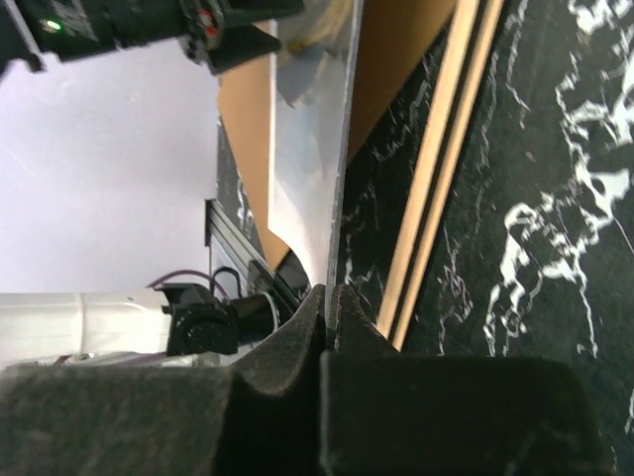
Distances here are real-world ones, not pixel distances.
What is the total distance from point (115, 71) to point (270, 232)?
0.338 meters

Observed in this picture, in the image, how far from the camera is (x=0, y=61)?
1.087 ft

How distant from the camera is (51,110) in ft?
2.069

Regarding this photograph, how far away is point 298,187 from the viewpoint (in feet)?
1.580

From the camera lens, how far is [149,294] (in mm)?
494

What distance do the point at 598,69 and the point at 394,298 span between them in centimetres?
19.8

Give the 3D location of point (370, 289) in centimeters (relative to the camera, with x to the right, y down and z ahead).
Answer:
(5.0, 4.6, 38.7)

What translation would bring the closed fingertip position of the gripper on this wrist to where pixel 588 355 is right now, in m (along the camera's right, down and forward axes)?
(0.140, 0.044, 0.067)

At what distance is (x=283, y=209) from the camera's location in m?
0.519

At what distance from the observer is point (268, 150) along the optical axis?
54.0 cm

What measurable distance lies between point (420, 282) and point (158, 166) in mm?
549

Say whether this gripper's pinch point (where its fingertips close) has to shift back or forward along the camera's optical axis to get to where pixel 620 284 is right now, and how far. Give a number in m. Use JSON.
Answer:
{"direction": "forward", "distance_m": 0.049}

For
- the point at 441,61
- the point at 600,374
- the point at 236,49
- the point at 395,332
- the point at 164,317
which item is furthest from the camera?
the point at 164,317

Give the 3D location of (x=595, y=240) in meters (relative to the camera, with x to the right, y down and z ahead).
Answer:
(0.143, 0.001, 0.207)

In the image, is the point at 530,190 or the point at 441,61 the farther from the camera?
the point at 441,61

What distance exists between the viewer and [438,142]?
10.57 inches

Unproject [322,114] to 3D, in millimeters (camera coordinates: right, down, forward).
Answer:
(6, -119, 417)

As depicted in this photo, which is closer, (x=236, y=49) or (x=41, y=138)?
(x=236, y=49)

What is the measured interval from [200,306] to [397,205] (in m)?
0.272

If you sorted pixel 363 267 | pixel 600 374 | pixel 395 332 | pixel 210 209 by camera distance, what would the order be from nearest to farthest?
pixel 600 374
pixel 395 332
pixel 363 267
pixel 210 209

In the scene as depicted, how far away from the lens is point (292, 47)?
45.5 centimetres

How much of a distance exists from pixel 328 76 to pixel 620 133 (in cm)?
26.6

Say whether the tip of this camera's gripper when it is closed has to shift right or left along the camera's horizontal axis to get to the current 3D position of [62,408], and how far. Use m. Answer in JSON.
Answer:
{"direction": "left", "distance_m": 0.024}

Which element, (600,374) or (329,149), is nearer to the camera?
(600,374)

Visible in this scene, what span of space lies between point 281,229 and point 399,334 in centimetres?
23.6

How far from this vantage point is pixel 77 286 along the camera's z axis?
2.482 feet

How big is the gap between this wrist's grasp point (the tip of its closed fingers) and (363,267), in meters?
0.248
